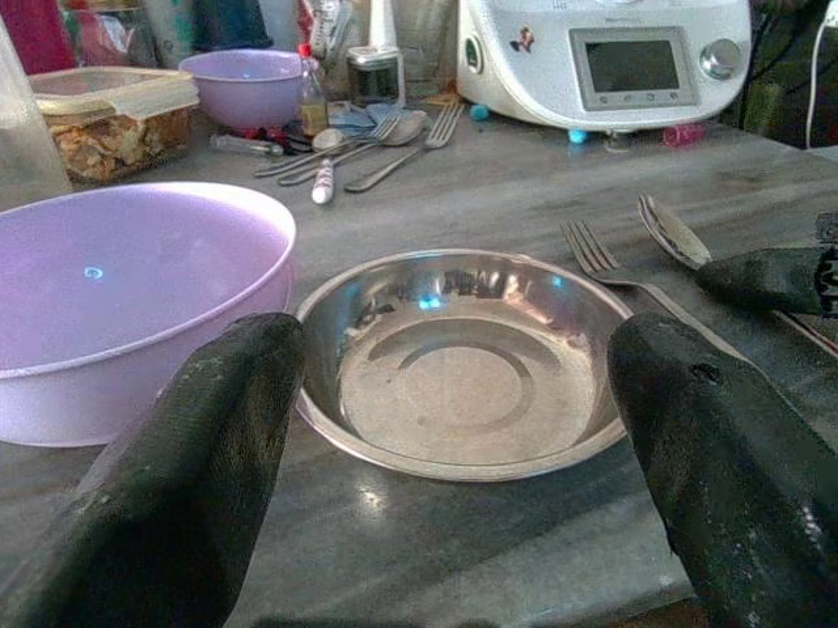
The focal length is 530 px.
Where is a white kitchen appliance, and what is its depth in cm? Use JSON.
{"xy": [616, 66], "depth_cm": 50.4}
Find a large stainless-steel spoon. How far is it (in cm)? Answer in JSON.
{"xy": [676, 238], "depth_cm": 30.9}
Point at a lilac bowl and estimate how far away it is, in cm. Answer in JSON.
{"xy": [123, 278], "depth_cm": 23.8}
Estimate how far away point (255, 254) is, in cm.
23.2
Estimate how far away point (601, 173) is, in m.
0.448
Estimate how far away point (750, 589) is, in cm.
6.1
